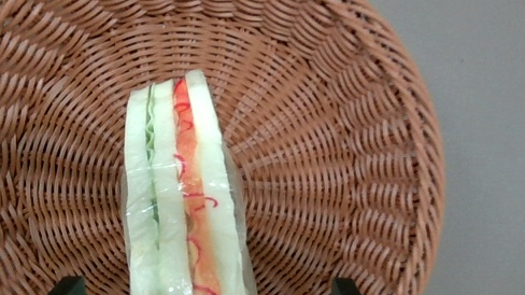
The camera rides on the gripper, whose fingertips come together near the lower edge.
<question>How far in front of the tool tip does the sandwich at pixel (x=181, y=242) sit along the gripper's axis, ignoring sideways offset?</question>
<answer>Close to 13 millimeters.</answer>
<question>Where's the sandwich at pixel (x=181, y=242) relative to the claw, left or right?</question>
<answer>Left, I think.</answer>
